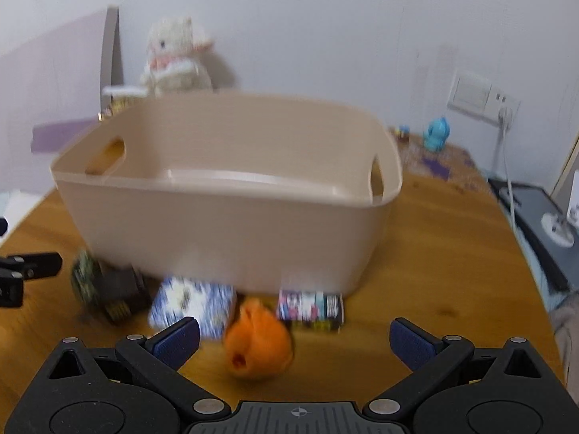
Quick check: is the orange cloth seen at (257, 344) less than 10 cm wide?
=> yes
Where the blue-and-white tissue pack seen at (181, 298) currently is, that's where the orange cloth seen at (257, 344) should go; what's the move in the camera's left/right, up/down and forward/back directions? (in centimetres) Positive means left and down and forward.
=> (6.3, -2.8, 2.2)
